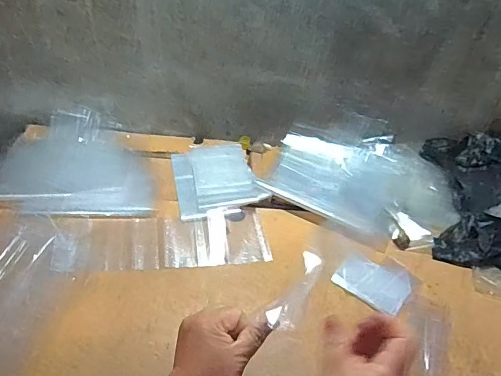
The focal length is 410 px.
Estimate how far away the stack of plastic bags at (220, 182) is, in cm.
83.0
